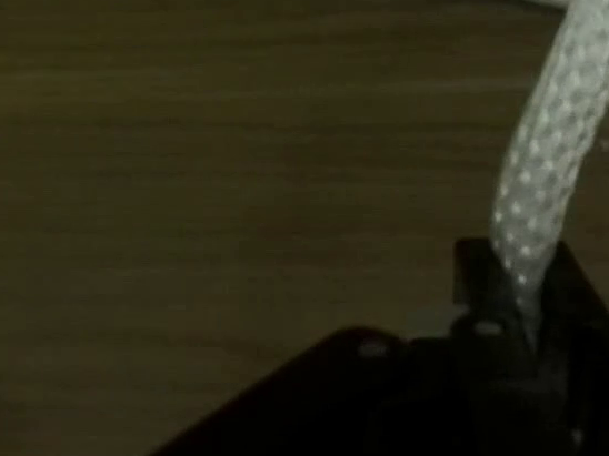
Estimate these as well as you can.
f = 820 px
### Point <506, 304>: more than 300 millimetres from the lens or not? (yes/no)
no

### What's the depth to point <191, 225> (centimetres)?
About 29.7 centimetres.

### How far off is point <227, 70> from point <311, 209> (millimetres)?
Estimated: 57 millimetres.

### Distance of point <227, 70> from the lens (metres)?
Close to 0.276 metres.

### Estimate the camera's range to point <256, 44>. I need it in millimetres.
It's about 272 millimetres away.

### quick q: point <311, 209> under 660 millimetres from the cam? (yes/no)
yes

